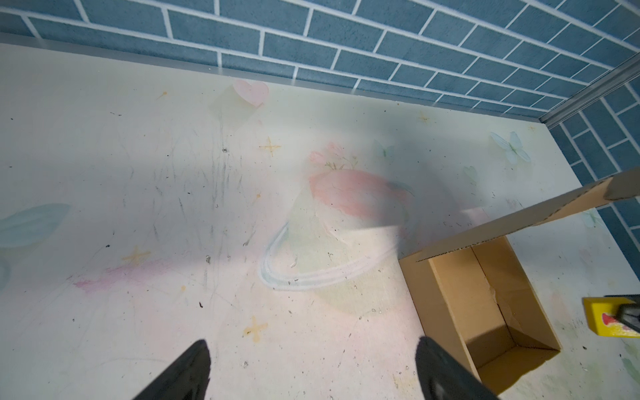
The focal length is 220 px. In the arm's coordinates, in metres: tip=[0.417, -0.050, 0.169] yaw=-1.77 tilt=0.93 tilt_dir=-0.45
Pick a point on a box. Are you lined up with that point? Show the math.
Box: at (481, 313)
Spot straight below the gripper: (260, 336)
Error right in the picture ≈ 0.319 m
Error up in the picture ≈ 0.024 m
Picture right, in the arm's axes = (cos(yaw), sin(yaw)) = (cos(-1.77), sin(-1.77)) = (-0.198, -0.980)
Picture up, in the arm's axes = (-sin(yaw), cos(yaw)) = (0.980, -0.198)
Move = error right × picture right + error up × picture up = 0.319 × (-0.198, -0.980) + 0.024 × (0.980, -0.198) = (-0.040, -0.317) m
Target = tip + move = (0.417, -0.050) + (-0.040, -0.317) = (0.377, -0.367) m
Length of the move = √((-0.040)² + (-0.317)²) = 0.320 m
Lined up (within 0.02 m)? 0.320 ≥ 0.02, so no
